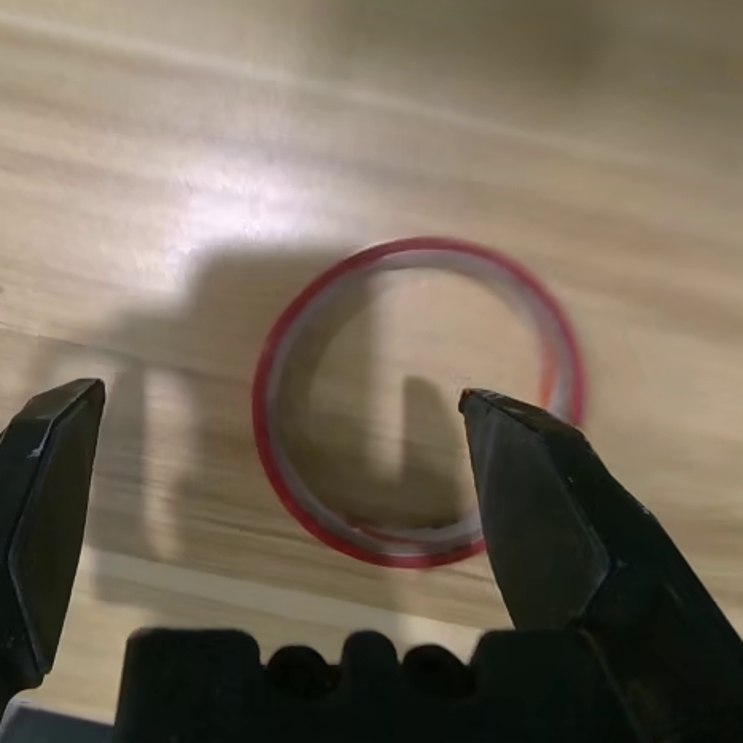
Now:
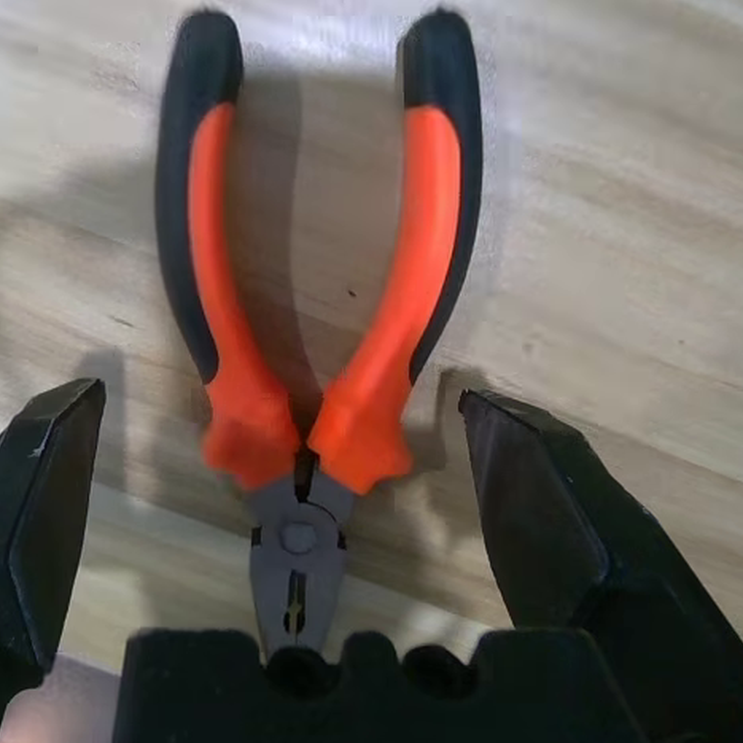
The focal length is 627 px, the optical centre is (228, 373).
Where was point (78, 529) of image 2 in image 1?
on the gripper
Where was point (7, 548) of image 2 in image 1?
on the gripper
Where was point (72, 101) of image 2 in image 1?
out of view
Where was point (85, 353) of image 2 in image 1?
out of view
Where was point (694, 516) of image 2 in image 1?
[147, 413]
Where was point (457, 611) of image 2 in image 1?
out of view
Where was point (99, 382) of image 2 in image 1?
on the gripper
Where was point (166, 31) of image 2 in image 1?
out of view
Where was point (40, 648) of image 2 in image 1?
on the gripper
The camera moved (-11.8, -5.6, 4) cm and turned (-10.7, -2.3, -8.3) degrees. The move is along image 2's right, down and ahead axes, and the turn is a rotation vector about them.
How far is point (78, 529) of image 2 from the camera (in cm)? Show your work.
Same point in image 1: it moves with the camera, so can't triangulate
Estimated depth ≈ 10.4 cm
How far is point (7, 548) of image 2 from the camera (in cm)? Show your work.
Same point in image 1: it moves with the camera, so can't triangulate
Estimated depth ≈ 7.5 cm
